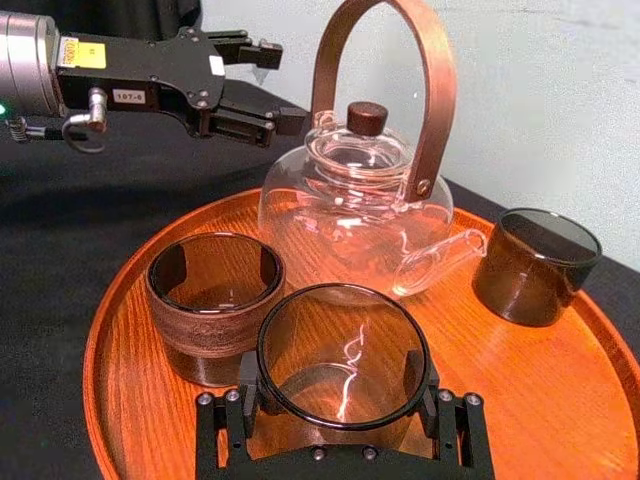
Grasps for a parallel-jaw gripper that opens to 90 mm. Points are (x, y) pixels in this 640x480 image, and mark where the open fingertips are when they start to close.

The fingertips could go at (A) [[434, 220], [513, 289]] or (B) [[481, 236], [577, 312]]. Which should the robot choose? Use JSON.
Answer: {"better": "B", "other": "slips"}

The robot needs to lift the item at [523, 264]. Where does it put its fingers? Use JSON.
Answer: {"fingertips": [[471, 243], [598, 295]]}

